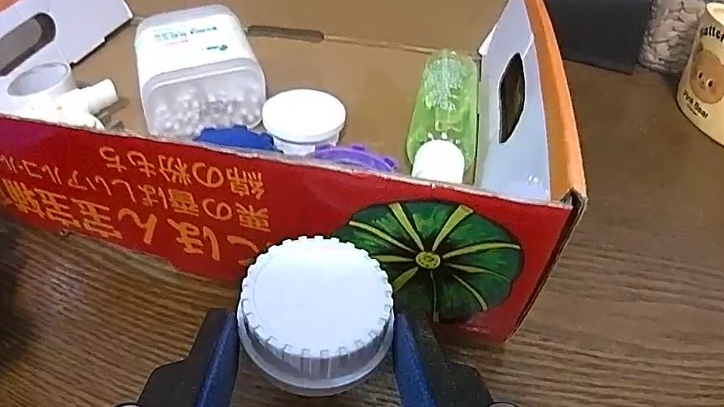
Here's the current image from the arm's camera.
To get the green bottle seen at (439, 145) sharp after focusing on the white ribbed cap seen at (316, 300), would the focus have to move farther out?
yes
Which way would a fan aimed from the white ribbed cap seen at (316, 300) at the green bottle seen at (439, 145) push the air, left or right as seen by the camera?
right
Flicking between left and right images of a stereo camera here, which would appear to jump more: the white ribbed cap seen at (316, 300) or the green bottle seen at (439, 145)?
the white ribbed cap
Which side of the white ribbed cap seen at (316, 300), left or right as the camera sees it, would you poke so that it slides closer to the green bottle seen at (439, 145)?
left
